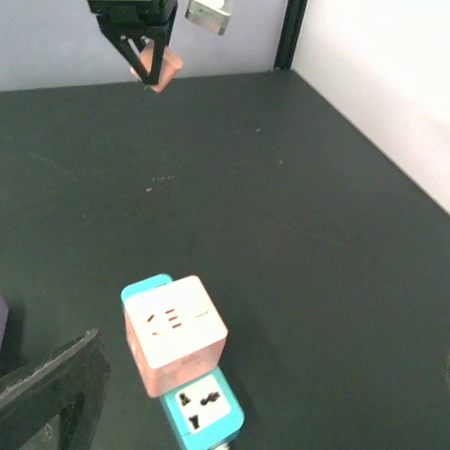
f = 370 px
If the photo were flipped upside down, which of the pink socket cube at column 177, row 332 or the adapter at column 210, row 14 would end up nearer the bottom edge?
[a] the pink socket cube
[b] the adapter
b
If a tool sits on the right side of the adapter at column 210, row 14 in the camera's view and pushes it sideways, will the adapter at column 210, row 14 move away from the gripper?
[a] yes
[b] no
a
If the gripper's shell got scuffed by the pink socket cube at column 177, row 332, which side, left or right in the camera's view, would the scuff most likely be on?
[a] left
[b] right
a
